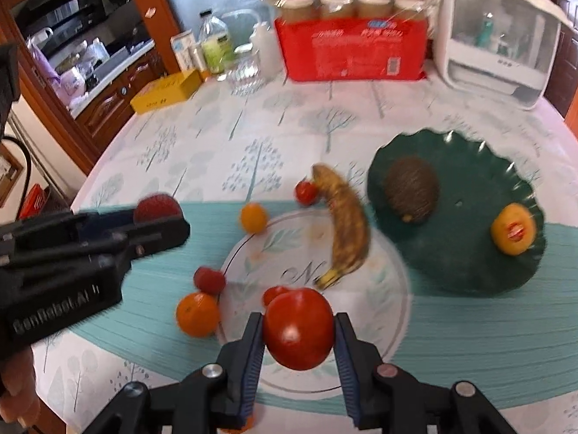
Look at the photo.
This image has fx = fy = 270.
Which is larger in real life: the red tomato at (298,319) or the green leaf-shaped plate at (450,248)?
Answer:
the green leaf-shaped plate
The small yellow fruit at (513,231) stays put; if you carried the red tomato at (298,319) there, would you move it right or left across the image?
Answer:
right
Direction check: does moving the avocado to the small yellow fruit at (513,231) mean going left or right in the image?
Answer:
right
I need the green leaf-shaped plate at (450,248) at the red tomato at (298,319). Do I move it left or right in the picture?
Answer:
left
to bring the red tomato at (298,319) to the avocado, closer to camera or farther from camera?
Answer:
farther
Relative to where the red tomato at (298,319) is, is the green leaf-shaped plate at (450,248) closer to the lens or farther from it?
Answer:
farther
